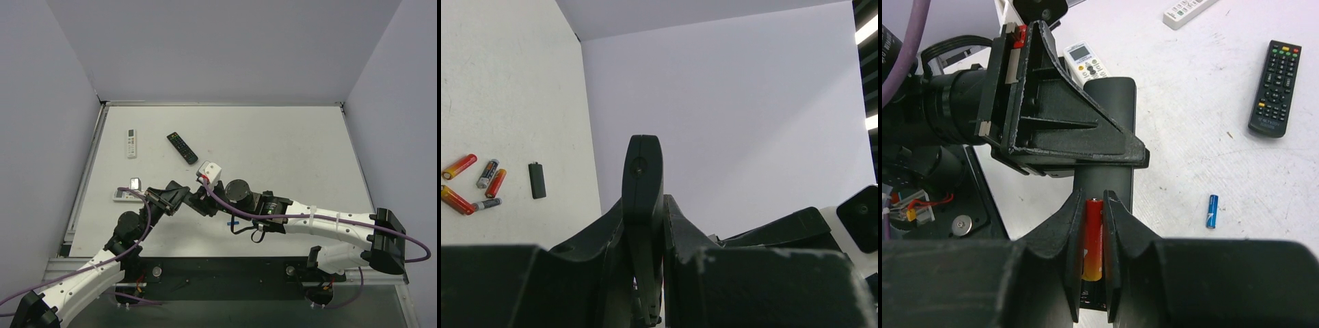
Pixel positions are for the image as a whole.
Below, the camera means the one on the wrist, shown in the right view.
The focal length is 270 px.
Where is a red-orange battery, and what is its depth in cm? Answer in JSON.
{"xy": [1093, 238], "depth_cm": 13.7}
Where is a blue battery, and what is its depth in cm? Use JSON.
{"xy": [1211, 211], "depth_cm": 34.4}
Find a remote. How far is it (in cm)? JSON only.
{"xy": [1117, 97], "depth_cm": 18.4}
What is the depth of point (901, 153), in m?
0.274
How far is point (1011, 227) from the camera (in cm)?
37.3
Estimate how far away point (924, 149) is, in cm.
30.1
